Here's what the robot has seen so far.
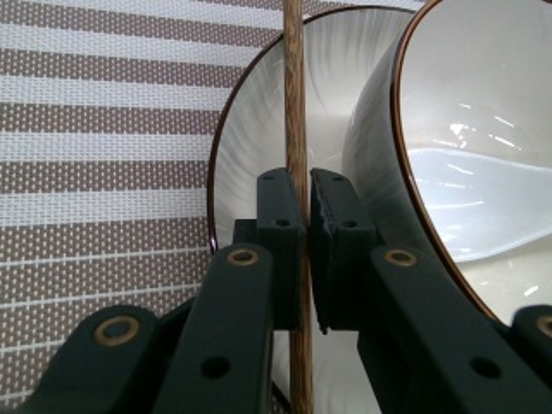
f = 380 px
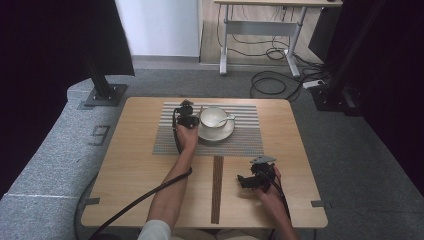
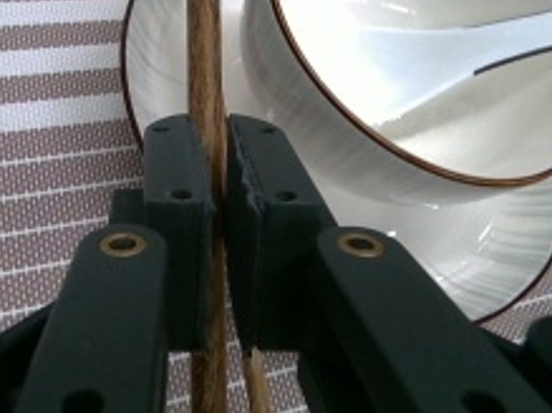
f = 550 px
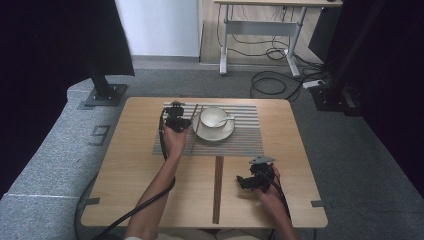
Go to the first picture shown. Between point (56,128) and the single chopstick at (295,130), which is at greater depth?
Point (56,128)
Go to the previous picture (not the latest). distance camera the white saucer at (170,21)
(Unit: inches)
7.9 in
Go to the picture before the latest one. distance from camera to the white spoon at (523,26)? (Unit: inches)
7.7 in
